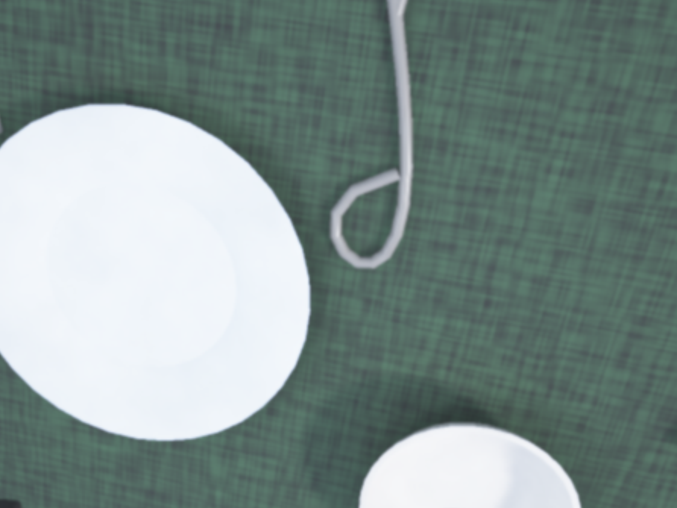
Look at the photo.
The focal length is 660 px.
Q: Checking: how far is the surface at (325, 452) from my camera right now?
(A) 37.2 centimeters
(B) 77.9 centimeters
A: A
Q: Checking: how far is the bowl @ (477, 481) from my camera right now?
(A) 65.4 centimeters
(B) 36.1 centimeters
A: B
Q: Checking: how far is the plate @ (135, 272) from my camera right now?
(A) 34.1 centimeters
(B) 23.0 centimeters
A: A
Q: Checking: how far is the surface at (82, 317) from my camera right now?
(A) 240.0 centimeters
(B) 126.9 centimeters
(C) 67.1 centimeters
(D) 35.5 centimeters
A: D
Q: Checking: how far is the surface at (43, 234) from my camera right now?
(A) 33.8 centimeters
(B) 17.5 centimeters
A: A
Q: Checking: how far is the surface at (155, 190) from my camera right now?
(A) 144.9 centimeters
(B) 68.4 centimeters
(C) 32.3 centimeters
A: C
